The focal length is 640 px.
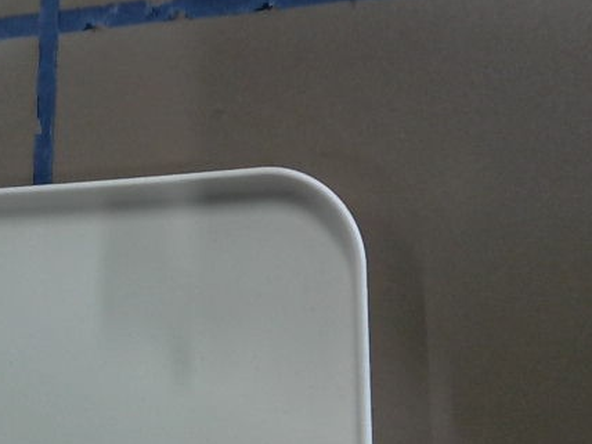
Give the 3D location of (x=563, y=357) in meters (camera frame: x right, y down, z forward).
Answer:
(0.084, 0.043, 0.205)

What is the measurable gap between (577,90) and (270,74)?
10.6cm

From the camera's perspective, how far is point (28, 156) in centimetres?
27.0

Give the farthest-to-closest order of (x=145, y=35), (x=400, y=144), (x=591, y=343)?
(x=145, y=35), (x=400, y=144), (x=591, y=343)

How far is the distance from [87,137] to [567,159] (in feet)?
0.597

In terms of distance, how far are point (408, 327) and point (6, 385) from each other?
0.168 m

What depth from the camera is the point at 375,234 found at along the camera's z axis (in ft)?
0.735

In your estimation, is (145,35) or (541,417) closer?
(541,417)

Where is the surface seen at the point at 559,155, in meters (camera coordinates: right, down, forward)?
(0.085, -0.021, 0.209)

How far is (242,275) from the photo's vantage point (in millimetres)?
235

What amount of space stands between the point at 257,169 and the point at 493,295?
0.091 metres

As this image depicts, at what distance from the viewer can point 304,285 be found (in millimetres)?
228

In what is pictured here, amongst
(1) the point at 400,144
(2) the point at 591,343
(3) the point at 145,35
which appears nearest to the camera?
(2) the point at 591,343

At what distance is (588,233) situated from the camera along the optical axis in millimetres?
205

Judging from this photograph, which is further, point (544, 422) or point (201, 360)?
point (201, 360)

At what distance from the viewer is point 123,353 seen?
0.813 feet

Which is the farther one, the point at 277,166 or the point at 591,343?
the point at 277,166

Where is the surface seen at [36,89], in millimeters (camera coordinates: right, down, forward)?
(-111, -57, 271)

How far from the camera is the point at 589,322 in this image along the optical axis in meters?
0.203

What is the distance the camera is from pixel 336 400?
0.729 feet

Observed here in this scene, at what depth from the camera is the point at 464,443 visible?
212 millimetres

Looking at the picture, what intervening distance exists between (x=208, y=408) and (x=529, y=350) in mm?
114

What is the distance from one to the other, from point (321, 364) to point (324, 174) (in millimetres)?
67
